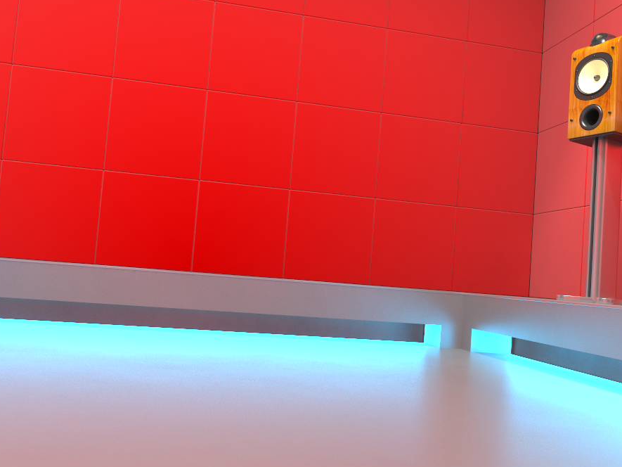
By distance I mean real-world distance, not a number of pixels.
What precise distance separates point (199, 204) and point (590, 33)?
2310 millimetres

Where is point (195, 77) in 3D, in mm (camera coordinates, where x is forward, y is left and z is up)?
(3426, 631, 852)

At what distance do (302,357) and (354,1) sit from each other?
237cm

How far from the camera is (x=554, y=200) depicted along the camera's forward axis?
11.7ft

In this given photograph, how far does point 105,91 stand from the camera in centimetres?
333

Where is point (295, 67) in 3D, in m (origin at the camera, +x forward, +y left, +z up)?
(3.54, 0.09, 0.94)

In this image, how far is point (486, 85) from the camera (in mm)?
3757

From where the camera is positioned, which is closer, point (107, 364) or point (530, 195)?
point (107, 364)

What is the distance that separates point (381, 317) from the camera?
107 inches

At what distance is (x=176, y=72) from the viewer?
3407mm

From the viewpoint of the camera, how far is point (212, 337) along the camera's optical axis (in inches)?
97.0

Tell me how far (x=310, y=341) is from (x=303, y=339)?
74mm

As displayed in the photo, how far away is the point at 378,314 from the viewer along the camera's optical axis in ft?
8.93

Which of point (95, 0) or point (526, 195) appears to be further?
point (526, 195)

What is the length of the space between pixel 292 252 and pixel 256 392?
2089mm

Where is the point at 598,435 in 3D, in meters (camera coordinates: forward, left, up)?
(1.21, -0.56, -0.40)

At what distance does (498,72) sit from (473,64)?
169 mm

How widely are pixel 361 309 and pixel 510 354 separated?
673 mm

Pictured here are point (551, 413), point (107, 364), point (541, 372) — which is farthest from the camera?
point (541, 372)

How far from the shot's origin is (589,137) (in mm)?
2405

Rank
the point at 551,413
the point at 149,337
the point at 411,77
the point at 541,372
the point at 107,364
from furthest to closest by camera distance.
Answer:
the point at 411,77 > the point at 149,337 > the point at 541,372 > the point at 107,364 > the point at 551,413

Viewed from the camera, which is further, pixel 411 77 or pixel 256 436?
pixel 411 77

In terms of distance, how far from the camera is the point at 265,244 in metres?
3.45
